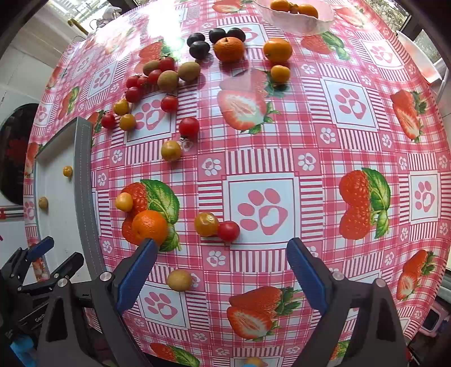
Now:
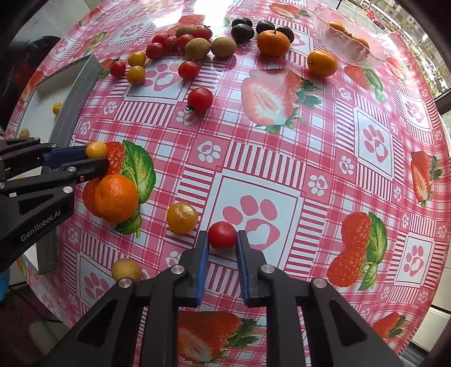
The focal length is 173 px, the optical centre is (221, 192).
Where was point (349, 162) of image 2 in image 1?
[329, 132]
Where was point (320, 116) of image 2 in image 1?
[292, 100]
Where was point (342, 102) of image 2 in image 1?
[308, 78]
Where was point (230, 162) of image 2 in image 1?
[230, 169]
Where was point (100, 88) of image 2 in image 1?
[100, 142]
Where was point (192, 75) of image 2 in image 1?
[174, 107]
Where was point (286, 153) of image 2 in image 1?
[272, 145]
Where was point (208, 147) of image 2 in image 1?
[210, 163]
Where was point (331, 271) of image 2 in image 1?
[342, 229]
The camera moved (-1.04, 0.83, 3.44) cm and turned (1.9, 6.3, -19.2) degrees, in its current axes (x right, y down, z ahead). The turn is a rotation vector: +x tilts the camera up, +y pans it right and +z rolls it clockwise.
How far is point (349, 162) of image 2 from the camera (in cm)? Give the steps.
Same point in image 1: (329, 132)
Lens distortion: too large to triangulate
Estimated depth ~ 13.5 cm
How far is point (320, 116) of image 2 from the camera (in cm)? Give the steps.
Same point in image 1: (292, 100)
Lens distortion: too large to triangulate
Estimated depth ~ 14.1 cm
